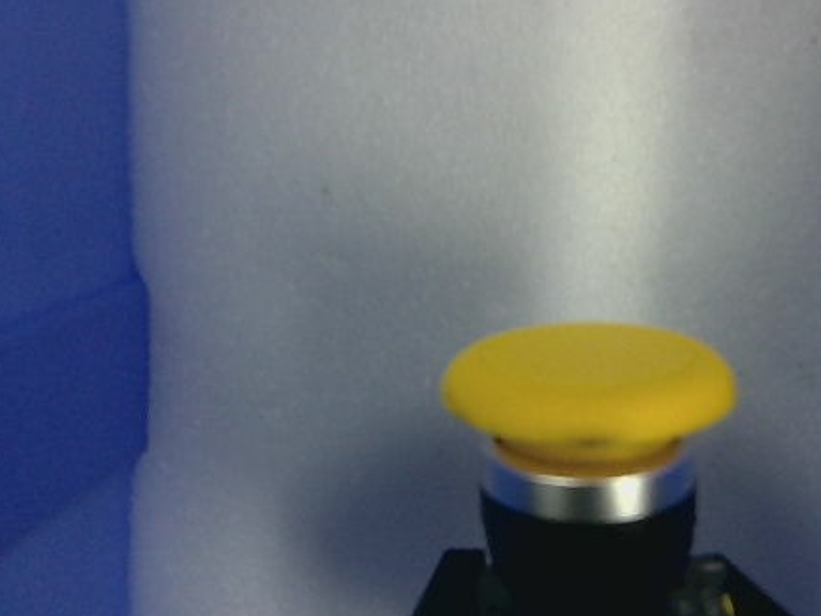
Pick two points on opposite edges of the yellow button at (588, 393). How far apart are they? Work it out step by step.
Real size ≈ 4.6 cm
Edge pixels: (445, 401), (735, 386)
Apparent size = √((735 − 445)² + (401 − 386)²) = 290 px
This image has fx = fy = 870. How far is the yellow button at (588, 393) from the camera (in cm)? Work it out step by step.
Depth = focal length × real size ÷ apparent size = 870 × 4.6 ÷ 290 = 13.8 cm
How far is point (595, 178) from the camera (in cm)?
16.4
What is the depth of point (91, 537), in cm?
16.5
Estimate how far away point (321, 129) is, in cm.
16.5
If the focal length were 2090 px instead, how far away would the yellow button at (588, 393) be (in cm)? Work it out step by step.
Depth = focal length × real size ÷ apparent size = 2090 × 4.6 ÷ 290 = 33.2 cm
